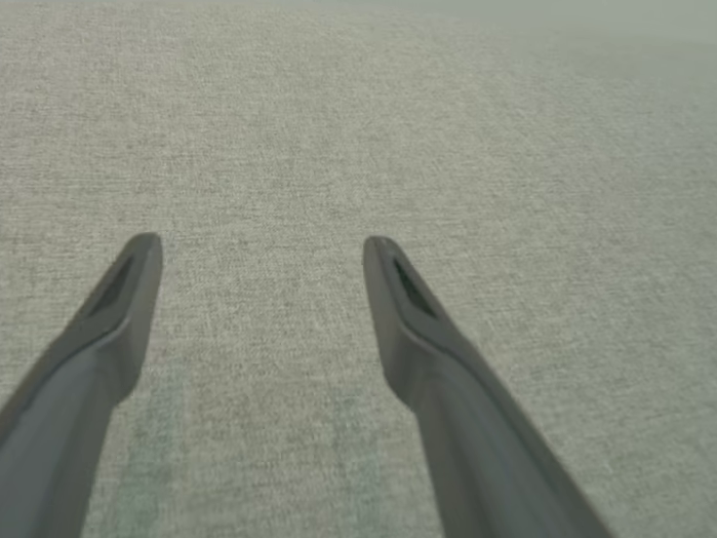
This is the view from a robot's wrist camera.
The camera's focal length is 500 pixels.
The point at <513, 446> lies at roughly 70 mm from the camera.
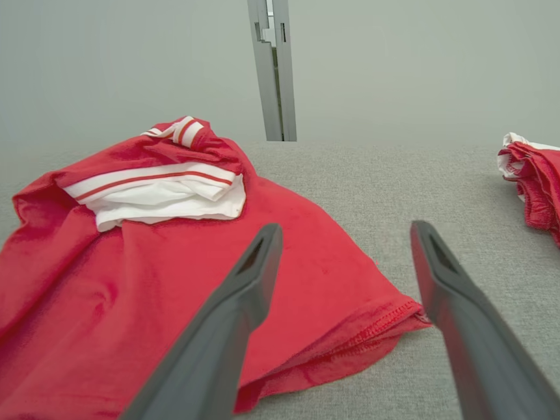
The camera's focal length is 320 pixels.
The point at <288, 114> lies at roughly 766 mm from the camera.
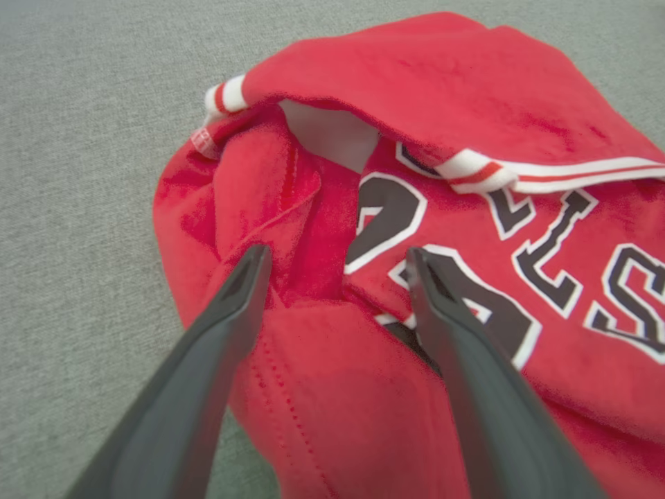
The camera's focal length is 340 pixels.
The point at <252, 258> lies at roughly 95 mm from the camera.
